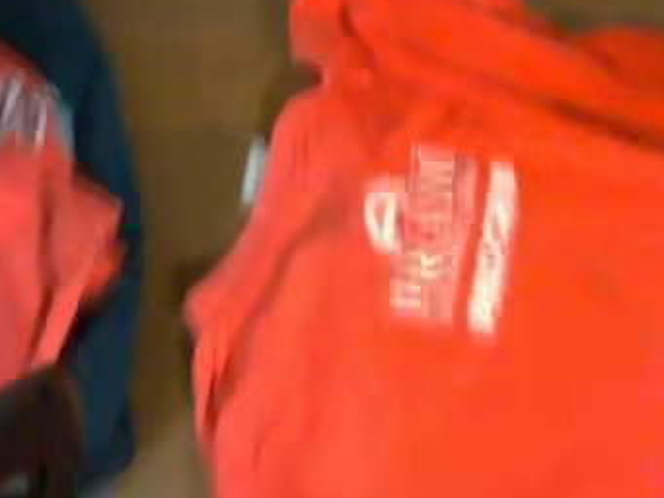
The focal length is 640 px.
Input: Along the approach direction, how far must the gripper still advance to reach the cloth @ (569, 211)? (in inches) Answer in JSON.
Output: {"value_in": 10.5}
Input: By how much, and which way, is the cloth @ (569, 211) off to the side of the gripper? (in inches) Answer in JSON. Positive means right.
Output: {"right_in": 4.3}
